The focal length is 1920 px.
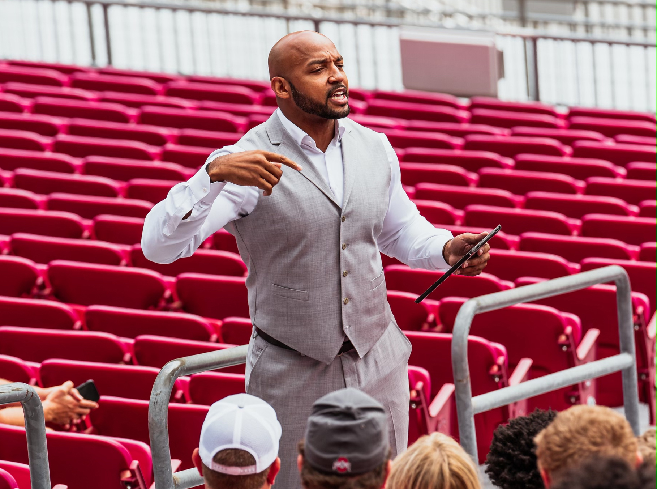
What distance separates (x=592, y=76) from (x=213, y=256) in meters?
9.42

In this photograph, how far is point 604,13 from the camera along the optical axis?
30.9 m

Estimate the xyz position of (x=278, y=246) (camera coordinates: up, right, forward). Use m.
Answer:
(0.00, -0.12, 4.65)

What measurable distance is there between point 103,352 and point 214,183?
10.2 feet

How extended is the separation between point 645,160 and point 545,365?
5.28 m

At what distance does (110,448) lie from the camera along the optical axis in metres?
5.63

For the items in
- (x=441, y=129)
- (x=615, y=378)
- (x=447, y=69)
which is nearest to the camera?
(x=615, y=378)

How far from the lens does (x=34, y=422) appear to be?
17.1 feet

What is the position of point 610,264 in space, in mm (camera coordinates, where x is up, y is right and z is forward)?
(-89, 1276, 8703)

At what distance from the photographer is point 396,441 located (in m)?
5.00

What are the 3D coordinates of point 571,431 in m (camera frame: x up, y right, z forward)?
(-0.34, 0.45, 3.54)

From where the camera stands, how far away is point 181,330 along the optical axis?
25.5 ft

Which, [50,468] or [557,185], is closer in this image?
[50,468]

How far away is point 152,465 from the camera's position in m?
5.47

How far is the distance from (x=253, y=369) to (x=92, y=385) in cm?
158

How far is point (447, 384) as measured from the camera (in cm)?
733

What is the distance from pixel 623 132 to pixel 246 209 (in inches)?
395

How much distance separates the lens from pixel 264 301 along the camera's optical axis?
479 centimetres

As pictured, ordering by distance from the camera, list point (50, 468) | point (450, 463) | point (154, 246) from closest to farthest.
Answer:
point (450, 463) → point (154, 246) → point (50, 468)

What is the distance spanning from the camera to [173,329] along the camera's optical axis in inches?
307

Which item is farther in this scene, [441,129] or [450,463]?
[441,129]

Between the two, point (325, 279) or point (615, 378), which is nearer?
point (325, 279)

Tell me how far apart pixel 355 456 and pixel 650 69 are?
573 inches
